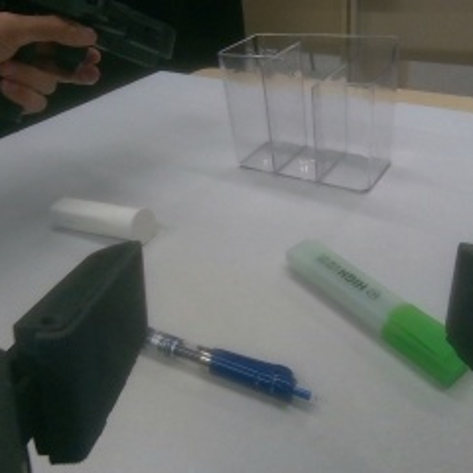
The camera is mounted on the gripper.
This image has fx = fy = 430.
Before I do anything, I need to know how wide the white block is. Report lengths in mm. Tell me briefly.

A grasp on the white block requires a jaw opening of about 24 millimeters.

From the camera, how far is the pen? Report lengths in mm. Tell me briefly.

The z-distance from the camera to the pen is 209 millimeters.

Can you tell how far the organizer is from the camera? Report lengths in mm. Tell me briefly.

From the lens, the organizer is about 314 millimeters away.

